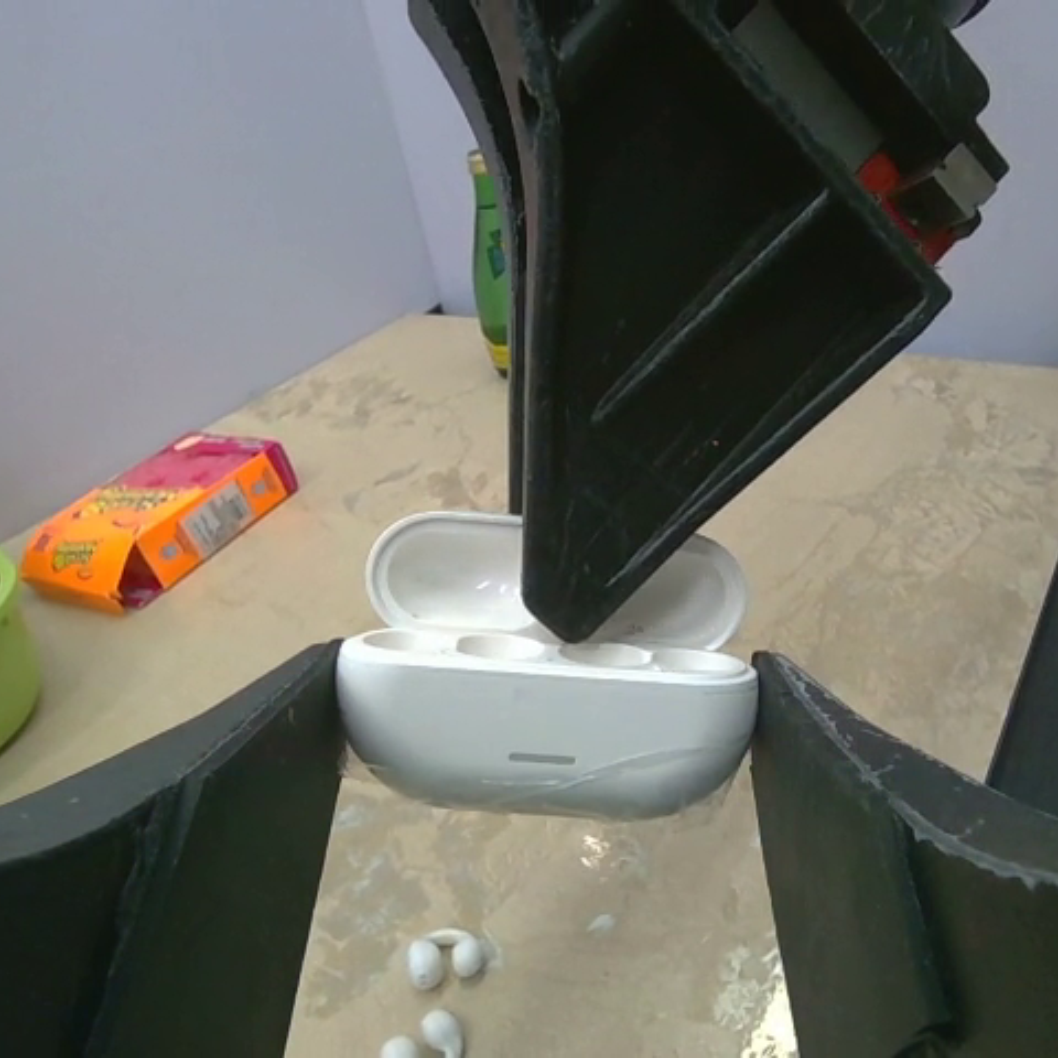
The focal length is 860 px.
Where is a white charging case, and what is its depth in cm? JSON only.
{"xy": [472, 710], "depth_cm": 12.8}
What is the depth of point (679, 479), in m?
0.14
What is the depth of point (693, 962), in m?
0.31
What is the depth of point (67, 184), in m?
0.65
